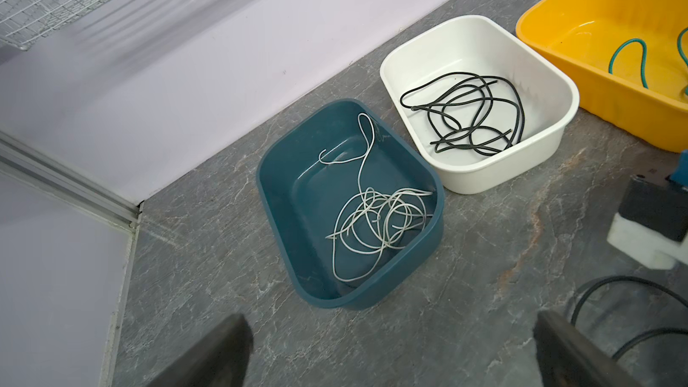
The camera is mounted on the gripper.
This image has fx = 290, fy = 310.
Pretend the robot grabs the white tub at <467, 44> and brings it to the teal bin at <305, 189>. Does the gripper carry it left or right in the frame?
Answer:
Left
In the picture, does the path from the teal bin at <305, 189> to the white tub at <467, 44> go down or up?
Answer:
Up
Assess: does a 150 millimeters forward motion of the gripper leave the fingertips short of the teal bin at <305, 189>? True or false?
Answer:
True
